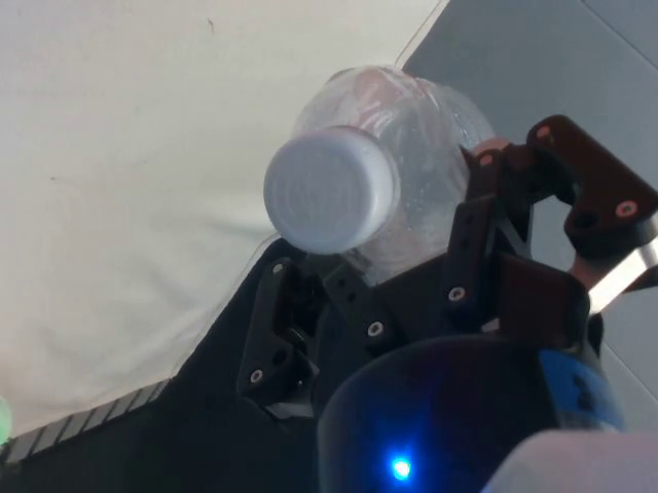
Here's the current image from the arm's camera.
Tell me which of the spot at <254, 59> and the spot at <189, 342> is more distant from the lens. the spot at <189, 342>
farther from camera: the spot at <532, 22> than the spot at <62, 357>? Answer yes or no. yes
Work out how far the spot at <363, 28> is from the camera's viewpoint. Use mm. 568 millimetres
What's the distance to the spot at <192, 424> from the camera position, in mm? 1050 millimetres
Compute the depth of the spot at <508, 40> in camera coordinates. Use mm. 1165 millimetres
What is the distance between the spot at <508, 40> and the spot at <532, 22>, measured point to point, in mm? 51 millimetres
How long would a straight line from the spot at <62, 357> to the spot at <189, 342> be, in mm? 240 millimetres
